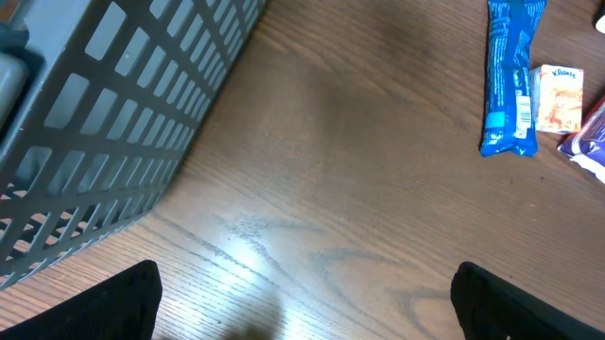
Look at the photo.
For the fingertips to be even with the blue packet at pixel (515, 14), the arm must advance 333 mm.
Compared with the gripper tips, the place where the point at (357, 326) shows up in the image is lower.
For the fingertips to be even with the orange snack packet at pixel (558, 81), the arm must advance 292 mm.
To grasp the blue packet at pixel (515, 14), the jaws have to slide right.
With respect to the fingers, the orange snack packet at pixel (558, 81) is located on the right.
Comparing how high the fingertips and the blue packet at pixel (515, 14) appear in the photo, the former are lower.
